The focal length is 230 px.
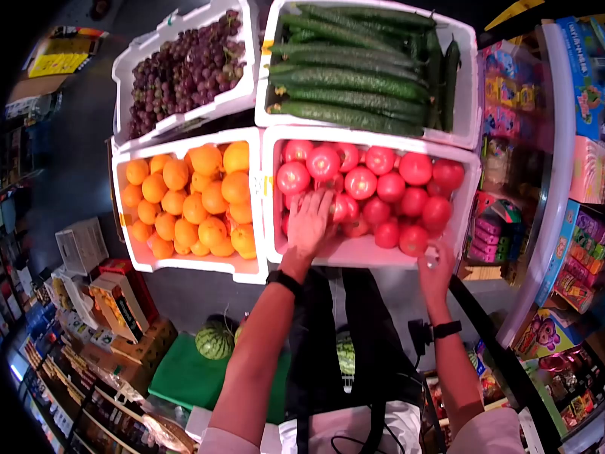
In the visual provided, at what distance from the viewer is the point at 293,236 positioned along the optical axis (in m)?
0.44

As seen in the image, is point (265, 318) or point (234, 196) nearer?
point (265, 318)

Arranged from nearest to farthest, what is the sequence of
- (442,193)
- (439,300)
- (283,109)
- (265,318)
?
1. (265,318)
2. (439,300)
3. (283,109)
4. (442,193)

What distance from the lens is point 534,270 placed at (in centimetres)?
23.0

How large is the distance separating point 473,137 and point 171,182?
2.371 feet

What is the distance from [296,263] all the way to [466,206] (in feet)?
1.29

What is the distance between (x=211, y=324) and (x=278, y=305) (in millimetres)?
1106

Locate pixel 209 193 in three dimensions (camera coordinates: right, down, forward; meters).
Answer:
(-0.226, -0.081, 0.527)

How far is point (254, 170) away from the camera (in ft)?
1.54

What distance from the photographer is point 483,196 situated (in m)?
0.41

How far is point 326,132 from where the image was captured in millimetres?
417

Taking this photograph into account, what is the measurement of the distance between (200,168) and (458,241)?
0.63 m

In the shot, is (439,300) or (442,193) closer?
(439,300)

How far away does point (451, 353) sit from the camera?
11.56 inches

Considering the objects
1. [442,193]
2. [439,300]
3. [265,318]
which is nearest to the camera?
[265,318]

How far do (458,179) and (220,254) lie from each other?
65.1 centimetres

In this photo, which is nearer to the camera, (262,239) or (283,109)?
(283,109)

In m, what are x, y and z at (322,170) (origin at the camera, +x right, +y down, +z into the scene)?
(0.037, -0.111, 0.451)

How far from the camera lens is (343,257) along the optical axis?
526 mm

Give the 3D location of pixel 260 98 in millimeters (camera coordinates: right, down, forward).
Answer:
(-94, -263, 423)

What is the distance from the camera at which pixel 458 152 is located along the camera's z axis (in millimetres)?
387

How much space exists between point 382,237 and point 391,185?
0.13 metres

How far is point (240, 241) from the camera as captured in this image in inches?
21.77
